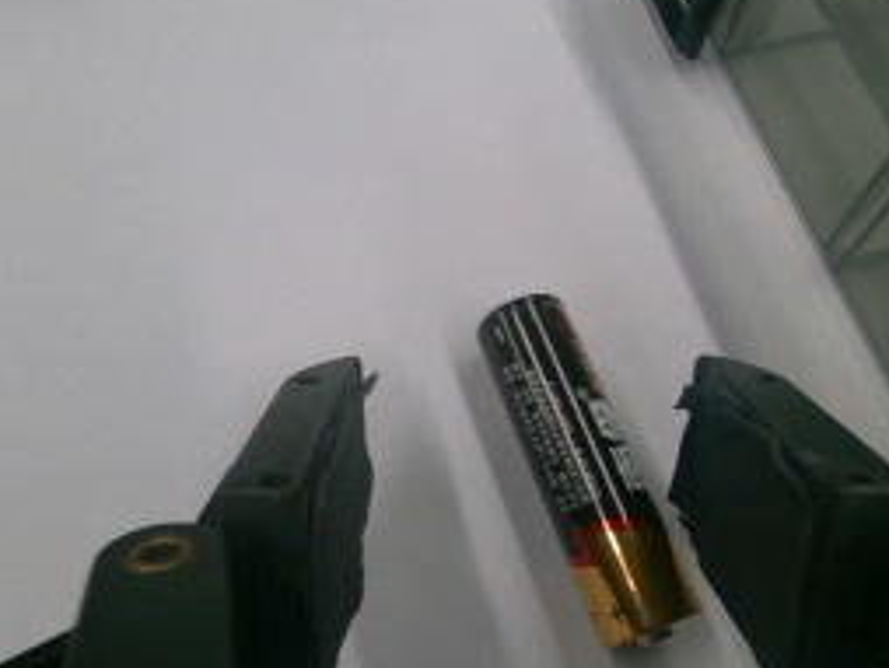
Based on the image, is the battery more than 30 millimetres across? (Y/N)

N

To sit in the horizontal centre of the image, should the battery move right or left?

left

